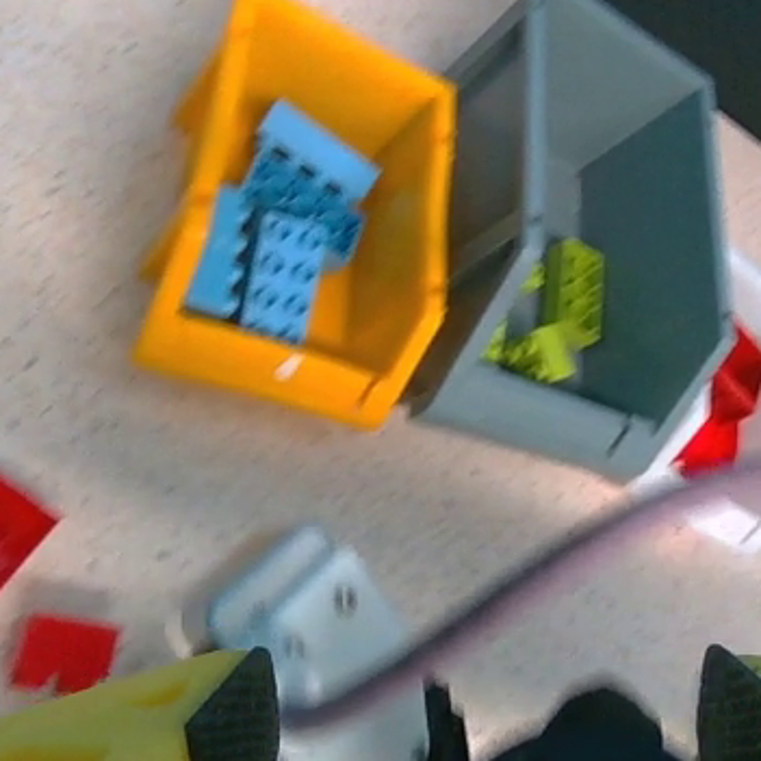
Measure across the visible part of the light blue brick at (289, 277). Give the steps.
Actual size ~ 3.1 cm
Edge pixels: (251, 270), (317, 283)
Size in pixels = sqrt((317 - 251)**2 + (283 - 270)**2) = 67 px
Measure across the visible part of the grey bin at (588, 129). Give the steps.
Actual size ~ 26.0 cm
Edge pixels: (560, 460), (613, 14)
Size in pixels = sqrt((613 - 560)**2 + (460 - 14)**2) = 449 px
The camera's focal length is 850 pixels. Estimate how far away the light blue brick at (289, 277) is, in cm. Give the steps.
Depth = focal length * actual size / size in pixels = 850 * 3.1 / 67 = 39.3 cm
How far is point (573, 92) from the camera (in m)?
0.539
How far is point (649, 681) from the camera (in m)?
0.511
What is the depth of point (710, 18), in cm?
69.3
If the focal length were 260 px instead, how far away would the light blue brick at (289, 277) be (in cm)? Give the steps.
Depth = focal length * actual size / size in pixels = 260 * 3.1 / 67 = 12.0 cm
